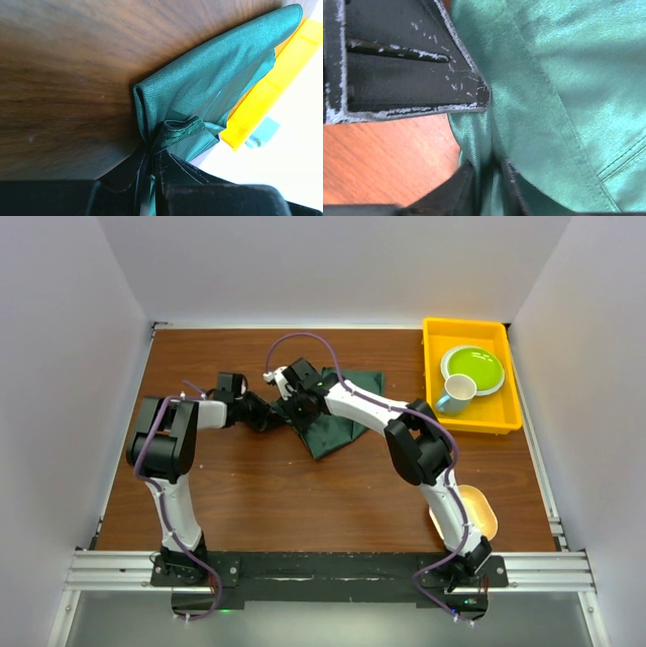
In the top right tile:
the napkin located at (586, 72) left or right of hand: Right.
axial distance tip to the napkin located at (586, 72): 0.03m.
